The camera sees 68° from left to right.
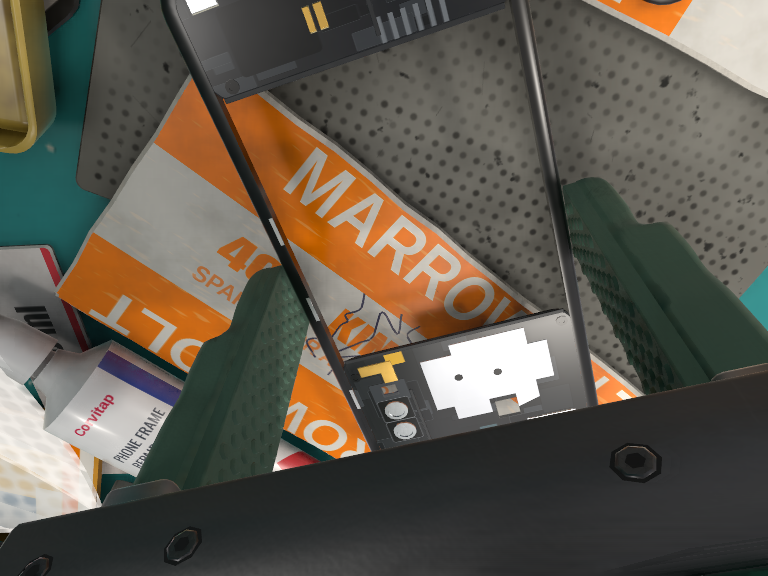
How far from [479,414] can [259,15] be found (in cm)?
12.6

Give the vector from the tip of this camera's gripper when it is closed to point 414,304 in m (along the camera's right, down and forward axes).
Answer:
(-0.002, 0.013, 0.022)

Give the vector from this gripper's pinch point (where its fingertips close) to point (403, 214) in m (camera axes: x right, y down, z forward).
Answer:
(-0.006, -0.012, 0.006)

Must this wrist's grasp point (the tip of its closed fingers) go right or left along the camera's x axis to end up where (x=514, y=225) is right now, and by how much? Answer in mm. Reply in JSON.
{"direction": "right", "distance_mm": 27}

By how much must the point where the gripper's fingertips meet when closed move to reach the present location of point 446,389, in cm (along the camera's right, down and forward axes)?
(0.8, 3.9, 2.0)

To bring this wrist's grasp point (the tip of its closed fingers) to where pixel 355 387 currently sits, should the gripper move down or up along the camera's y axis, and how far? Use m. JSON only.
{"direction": "down", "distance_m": 0.038}

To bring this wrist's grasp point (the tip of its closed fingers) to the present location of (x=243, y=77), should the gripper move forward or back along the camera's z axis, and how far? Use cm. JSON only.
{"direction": "back", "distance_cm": 2.6}

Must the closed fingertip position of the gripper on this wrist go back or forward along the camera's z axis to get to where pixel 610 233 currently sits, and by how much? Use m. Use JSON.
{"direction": "back", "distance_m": 0.037}

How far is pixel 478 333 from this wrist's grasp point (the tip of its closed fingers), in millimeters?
28

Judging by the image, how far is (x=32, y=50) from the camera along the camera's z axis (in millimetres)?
131

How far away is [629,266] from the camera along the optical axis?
4.09 inches

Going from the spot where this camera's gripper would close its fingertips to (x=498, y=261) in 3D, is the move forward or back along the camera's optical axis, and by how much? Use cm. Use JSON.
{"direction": "forward", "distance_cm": 1.9}

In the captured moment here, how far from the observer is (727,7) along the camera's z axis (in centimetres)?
13.0

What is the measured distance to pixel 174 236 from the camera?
0.537 ft

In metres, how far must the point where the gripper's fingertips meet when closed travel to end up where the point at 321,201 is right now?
0.033

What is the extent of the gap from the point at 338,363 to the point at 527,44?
0.098 metres

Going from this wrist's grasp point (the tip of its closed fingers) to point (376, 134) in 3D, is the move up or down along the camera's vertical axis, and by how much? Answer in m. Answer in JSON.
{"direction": "up", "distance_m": 0.033}

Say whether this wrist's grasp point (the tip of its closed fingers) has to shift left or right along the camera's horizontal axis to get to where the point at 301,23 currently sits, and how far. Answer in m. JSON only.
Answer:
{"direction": "left", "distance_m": 0.029}

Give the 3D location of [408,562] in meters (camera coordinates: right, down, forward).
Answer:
(0.002, 0.026, 0.055)
